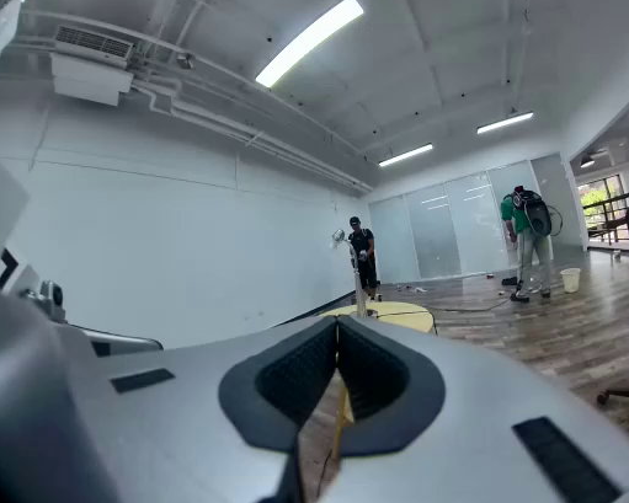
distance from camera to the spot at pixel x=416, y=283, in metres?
4.386 metres
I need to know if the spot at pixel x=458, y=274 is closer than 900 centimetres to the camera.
yes
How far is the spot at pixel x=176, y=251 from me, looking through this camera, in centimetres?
208.1 centimetres
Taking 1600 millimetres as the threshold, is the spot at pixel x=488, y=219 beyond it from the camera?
yes
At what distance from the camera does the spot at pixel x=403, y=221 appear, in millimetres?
4823 millimetres
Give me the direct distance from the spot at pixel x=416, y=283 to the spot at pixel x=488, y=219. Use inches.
95.6 inches
